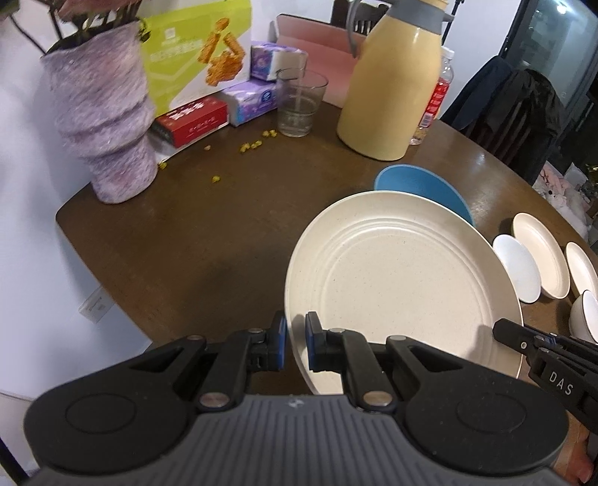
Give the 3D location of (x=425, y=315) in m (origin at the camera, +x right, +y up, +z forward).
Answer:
(0.093, -0.047, 0.190)

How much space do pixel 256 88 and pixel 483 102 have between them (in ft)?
3.57

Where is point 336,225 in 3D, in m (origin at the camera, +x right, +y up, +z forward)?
(0.026, 0.019, 0.196)

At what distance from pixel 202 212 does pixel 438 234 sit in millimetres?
281

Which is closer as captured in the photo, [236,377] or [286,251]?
[236,377]

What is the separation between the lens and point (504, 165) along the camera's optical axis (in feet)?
1.95

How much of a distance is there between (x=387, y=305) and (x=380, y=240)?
0.05 m

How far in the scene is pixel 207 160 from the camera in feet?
1.32

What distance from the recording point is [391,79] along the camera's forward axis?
0.34 m

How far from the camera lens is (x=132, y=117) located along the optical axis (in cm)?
24.9

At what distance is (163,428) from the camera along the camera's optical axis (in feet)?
0.15

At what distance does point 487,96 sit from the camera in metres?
0.89

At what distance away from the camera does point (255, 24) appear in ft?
1.45

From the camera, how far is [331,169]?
0.43 metres

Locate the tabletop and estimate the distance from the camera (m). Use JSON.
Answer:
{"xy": [187, 231], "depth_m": 0.329}

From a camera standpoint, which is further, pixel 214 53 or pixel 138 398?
pixel 214 53

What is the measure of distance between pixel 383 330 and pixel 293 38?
0.62 m

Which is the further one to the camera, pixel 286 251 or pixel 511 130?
pixel 511 130
